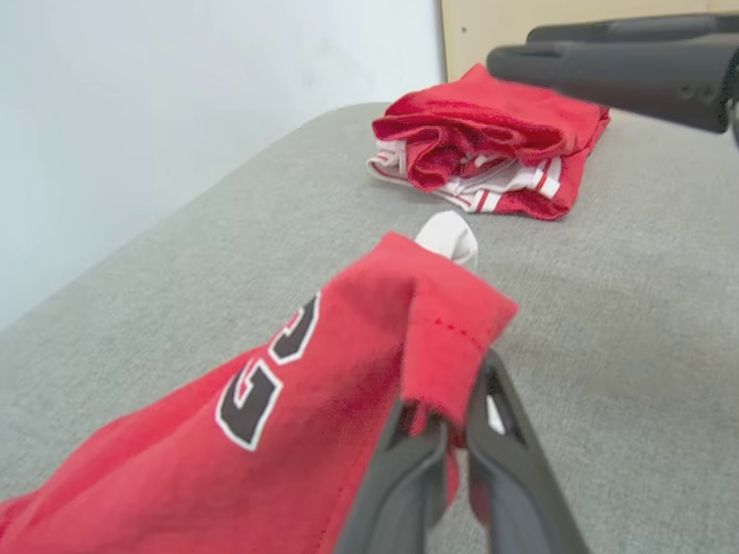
I'm trying to figure out if the point at (246, 20) or the point at (540, 250) is closer to the camera. Which?
Answer: The point at (540, 250)
What's the distance to the point at (228, 0) from the camera position?
Answer: 29.8 in
Range to the point at (730, 349)?
Answer: 9.7 in
Which is the more distant of the point at (591, 496) and the point at (137, 80)?
Answer: The point at (137, 80)
Distance of the point at (634, 179) from the lens?
Answer: 15.5 in
How distant is the point at (137, 80) from the point at (540, 250)?
Answer: 21.2 in
I'd like to know the distance between the point at (228, 0) and the point at (246, 20).
Answer: 1.5 in
